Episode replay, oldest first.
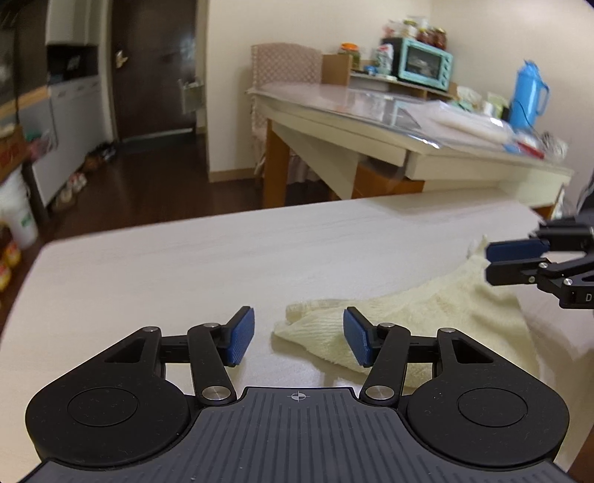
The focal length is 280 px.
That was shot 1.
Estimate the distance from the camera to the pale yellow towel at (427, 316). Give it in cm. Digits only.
18
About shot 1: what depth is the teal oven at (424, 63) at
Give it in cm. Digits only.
144
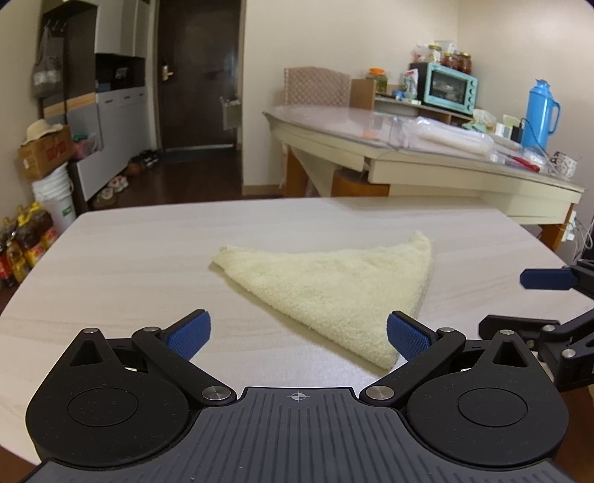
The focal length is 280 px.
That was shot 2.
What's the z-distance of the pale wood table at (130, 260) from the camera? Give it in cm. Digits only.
28
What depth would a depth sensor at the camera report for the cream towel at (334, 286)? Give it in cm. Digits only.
24
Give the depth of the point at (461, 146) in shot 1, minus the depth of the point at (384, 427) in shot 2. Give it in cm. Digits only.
31
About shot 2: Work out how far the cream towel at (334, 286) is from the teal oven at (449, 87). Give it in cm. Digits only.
196
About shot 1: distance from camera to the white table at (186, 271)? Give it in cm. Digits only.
23
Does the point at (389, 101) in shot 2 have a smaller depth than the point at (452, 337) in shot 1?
no
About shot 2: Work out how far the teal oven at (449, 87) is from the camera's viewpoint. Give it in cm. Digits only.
148
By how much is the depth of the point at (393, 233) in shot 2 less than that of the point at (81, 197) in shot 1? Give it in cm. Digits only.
127
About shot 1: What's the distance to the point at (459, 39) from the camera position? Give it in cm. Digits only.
127
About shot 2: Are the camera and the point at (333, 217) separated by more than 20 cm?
yes
